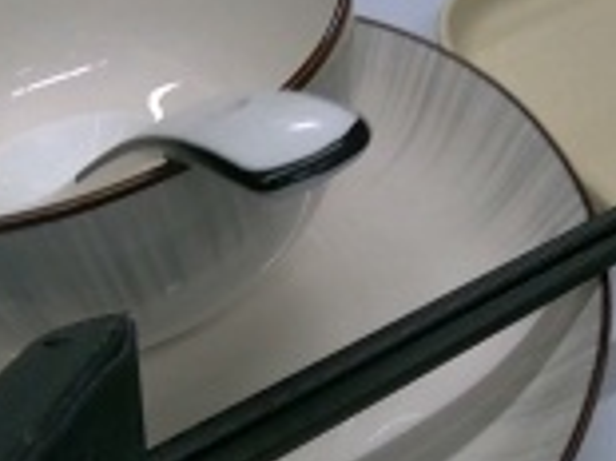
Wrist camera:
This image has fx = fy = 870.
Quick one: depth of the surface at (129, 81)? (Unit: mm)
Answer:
211 millimeters.
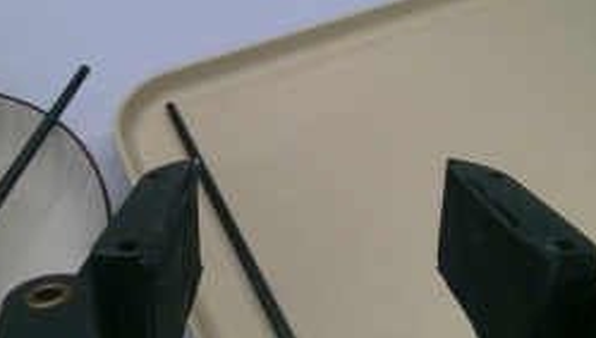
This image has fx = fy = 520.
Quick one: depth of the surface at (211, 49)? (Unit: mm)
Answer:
280 millimeters.
